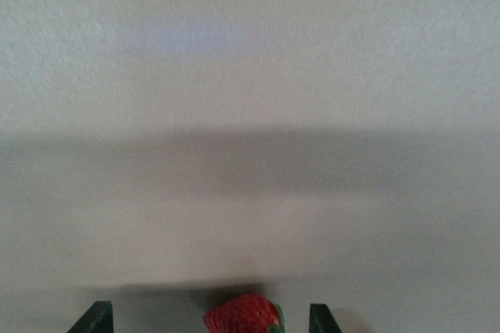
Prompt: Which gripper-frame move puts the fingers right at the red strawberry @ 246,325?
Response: right 1.5 cm / down 0.2 cm / back 1.1 cm

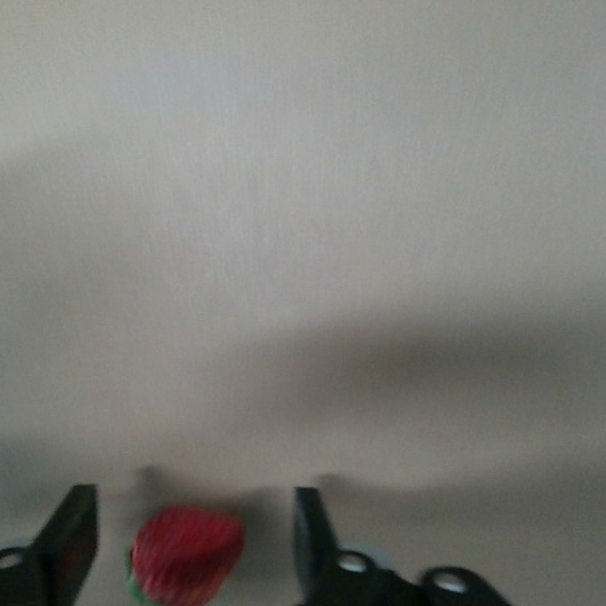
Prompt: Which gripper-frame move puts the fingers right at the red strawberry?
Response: left 0.4 cm / down 1.4 cm / forward 0.0 cm

